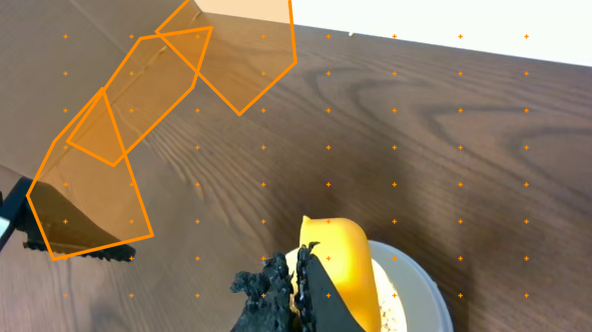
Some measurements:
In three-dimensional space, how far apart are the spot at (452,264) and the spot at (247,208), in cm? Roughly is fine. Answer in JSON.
{"answer_cm": 25}

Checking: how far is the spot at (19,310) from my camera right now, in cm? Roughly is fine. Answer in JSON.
{"answer_cm": 53}

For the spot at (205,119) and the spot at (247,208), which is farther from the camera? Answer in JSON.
{"answer": "spot at (205,119)"}

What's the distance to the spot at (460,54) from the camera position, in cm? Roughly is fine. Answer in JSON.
{"answer_cm": 41}

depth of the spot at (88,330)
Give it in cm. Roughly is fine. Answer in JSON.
{"answer_cm": 44}

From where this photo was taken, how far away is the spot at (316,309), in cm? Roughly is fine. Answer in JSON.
{"answer_cm": 7}

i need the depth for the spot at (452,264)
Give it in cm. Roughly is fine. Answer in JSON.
{"answer_cm": 29}

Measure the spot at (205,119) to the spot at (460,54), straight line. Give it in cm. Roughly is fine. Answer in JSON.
{"answer_cm": 41}

